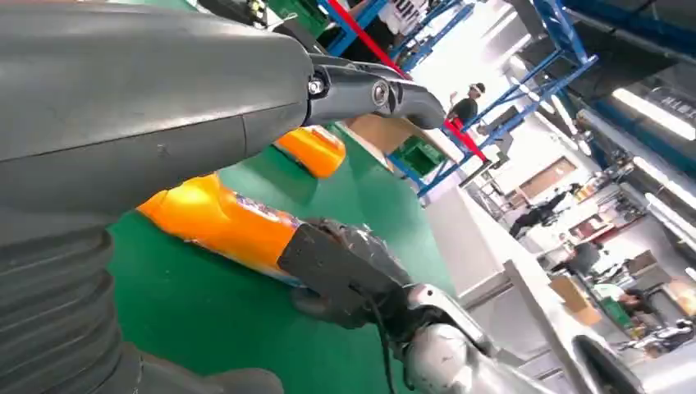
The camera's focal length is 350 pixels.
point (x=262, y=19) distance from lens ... 80.5 cm
